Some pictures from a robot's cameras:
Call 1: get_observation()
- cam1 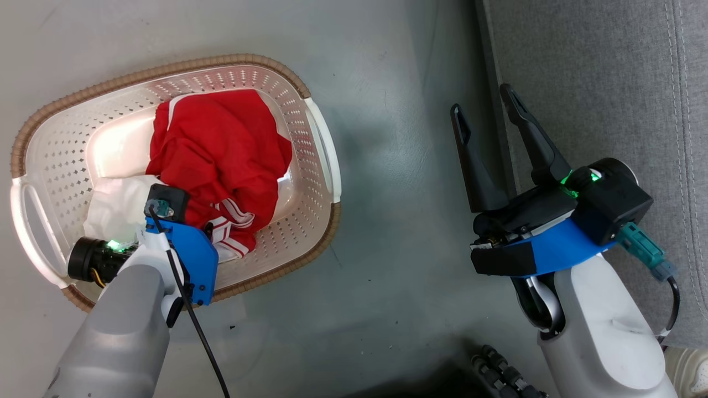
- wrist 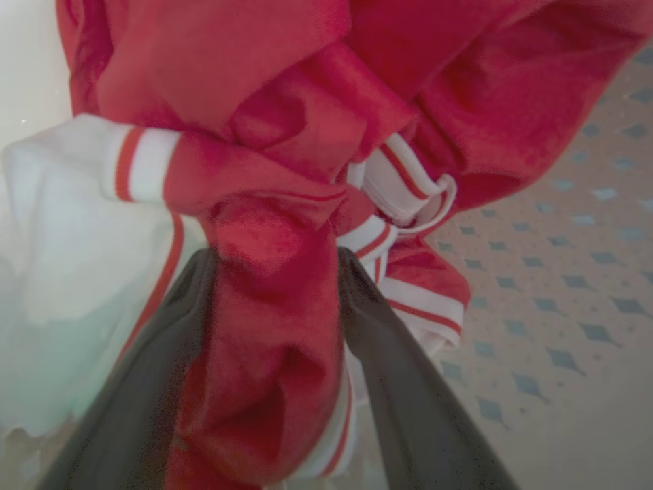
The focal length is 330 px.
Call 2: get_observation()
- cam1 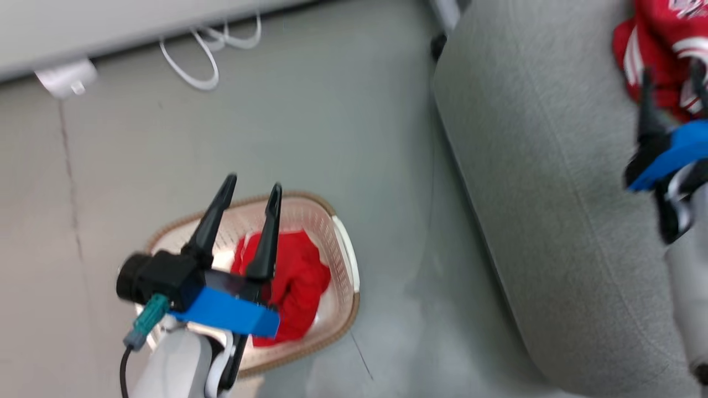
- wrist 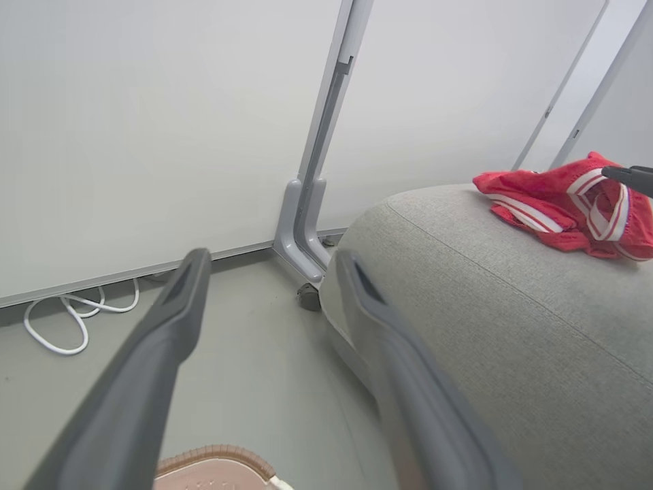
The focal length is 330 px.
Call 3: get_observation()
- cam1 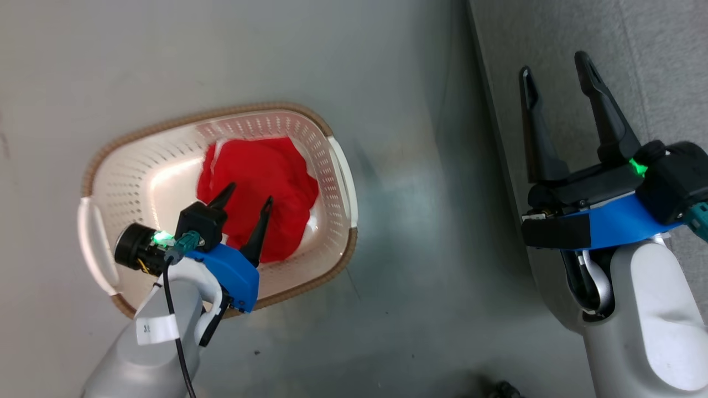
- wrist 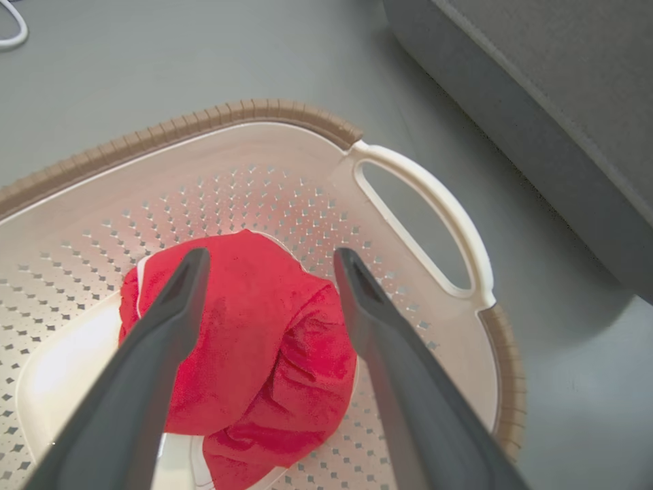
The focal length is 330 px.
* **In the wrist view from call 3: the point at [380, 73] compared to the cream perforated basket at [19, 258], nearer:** cream perforated basket at [19, 258]
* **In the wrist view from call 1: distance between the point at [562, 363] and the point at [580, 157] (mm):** 143
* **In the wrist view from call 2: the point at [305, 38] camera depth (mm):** 570
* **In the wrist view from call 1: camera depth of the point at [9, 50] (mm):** 121
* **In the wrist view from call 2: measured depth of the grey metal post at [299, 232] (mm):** 853
